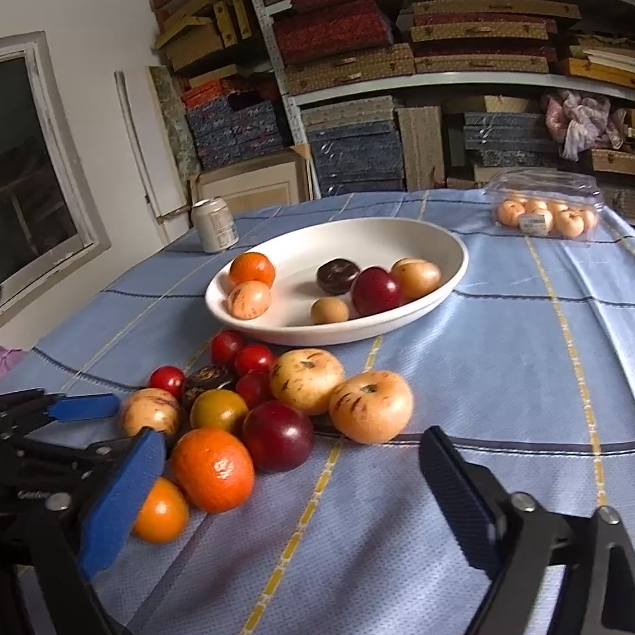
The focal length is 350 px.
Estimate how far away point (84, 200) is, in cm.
125.4
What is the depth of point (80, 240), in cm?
130.7
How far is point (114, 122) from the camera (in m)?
1.215
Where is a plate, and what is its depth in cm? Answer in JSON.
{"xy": [367, 241], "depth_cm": 40.7}
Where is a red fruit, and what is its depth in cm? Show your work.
Position in the image: (277, 433)
Edges: (262, 404), (295, 467)
Size in the image = sqrt((295 - 262)^2 + (467 - 404)^2) = 71 px
True size ≈ 3.9 cm
Distance = focal length * true size / size in the image = 350 * 3.9 / 71 = 19.2 cm
